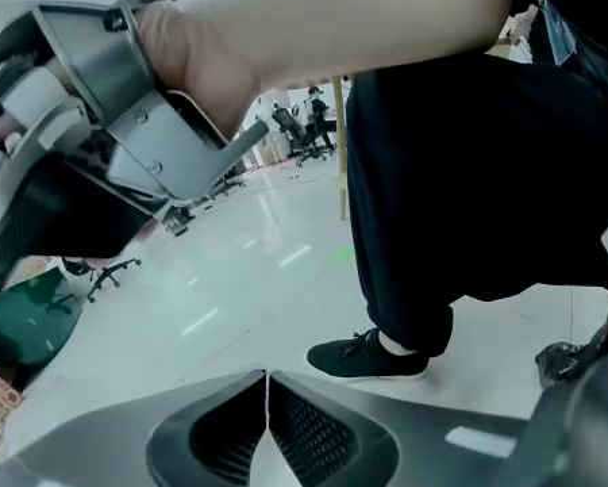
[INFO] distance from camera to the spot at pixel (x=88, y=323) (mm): 986
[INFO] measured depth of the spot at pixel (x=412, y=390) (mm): 373
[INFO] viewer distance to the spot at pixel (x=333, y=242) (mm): 1030
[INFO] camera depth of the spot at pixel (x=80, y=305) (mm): 1271
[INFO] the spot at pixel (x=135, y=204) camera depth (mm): 90
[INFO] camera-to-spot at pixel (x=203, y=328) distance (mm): 704
